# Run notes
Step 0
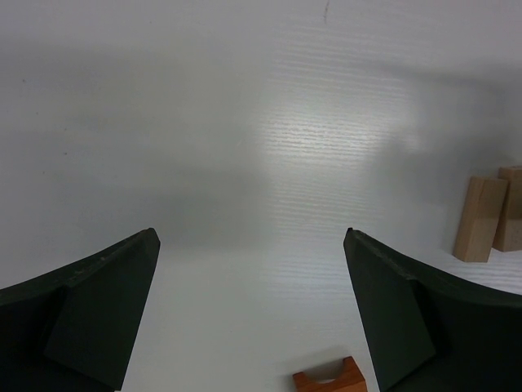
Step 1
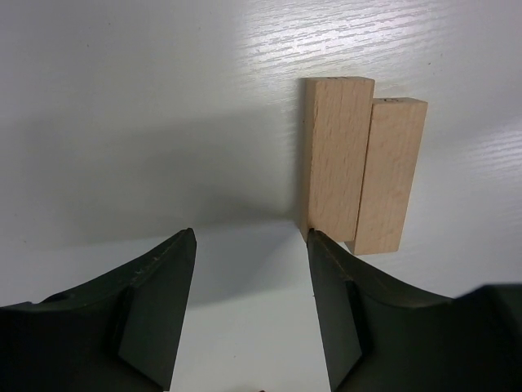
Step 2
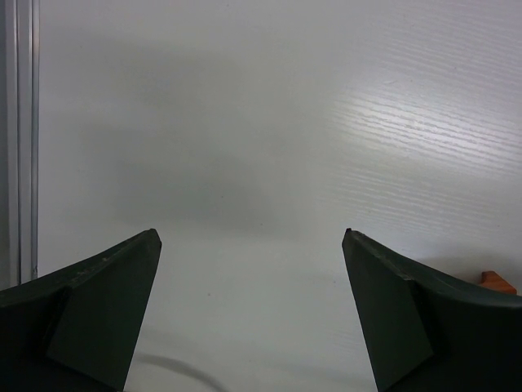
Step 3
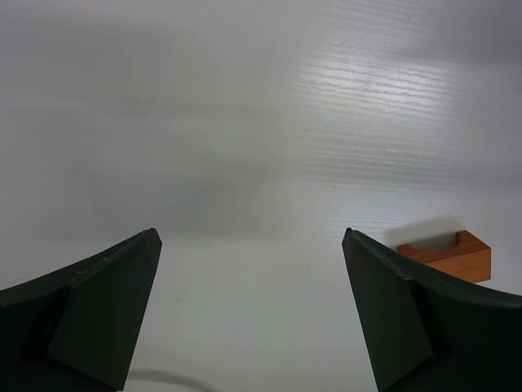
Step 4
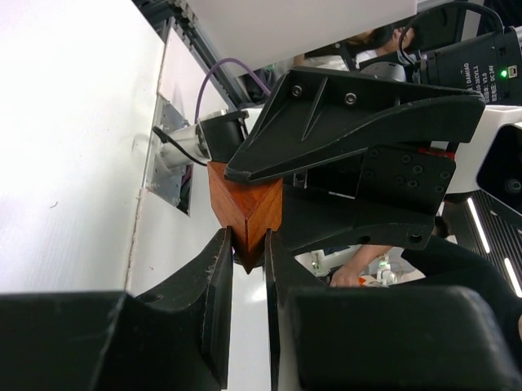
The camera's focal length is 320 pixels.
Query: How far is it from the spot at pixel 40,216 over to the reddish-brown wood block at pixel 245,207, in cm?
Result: approximately 32.4cm
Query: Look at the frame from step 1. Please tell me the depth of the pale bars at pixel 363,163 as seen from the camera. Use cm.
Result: approximately 13.9cm
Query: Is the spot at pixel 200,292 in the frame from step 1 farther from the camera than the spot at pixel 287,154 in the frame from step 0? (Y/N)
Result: N
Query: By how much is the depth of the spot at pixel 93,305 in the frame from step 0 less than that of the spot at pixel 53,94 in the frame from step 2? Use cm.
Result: 16.5cm
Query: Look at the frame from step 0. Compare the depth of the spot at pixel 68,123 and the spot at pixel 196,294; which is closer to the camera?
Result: the spot at pixel 68,123
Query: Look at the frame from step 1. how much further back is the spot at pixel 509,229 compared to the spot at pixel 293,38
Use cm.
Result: approximately 6.0cm
